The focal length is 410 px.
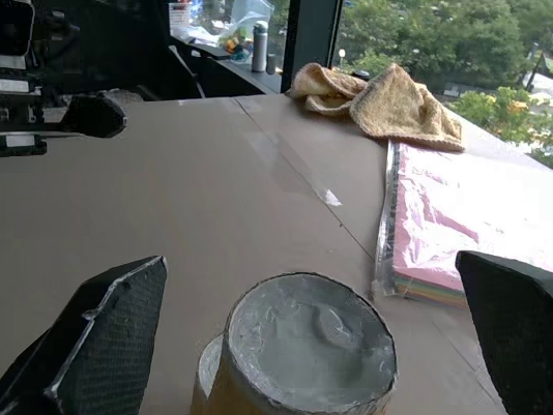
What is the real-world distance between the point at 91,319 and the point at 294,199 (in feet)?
1.271

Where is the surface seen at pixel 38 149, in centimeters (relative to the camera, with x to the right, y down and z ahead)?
(-17.2, -4.2, 29.4)

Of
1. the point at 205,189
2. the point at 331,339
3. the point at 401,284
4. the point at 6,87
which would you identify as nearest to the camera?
the point at 331,339

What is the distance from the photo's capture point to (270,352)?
0.432ft

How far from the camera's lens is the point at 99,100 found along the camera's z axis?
26.6 cm

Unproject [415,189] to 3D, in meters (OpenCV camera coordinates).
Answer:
(0.156, -0.020, 0.459)

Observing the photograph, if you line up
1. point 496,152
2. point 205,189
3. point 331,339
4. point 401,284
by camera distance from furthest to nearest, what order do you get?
point 496,152 > point 205,189 > point 401,284 > point 331,339

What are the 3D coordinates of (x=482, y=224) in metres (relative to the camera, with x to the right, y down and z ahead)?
(0.212, 0.017, 0.420)

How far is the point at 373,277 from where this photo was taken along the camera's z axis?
1.173 feet

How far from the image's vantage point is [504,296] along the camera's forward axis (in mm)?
82

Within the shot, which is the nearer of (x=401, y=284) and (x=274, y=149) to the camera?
(x=401, y=284)

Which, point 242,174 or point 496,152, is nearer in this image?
point 242,174

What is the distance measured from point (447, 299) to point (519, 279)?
0.905 ft

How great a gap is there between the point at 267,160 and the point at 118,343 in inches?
17.80

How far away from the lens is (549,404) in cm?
6.7

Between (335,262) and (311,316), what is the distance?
230 mm

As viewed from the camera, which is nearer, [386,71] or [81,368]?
[81,368]

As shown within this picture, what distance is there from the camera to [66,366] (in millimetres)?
58

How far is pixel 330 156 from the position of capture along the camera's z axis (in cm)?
55.0

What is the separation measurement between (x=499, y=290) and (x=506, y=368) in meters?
0.015

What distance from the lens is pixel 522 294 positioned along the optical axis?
0.076 metres

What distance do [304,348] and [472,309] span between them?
2.32 inches

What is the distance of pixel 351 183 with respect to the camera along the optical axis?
0.491 metres
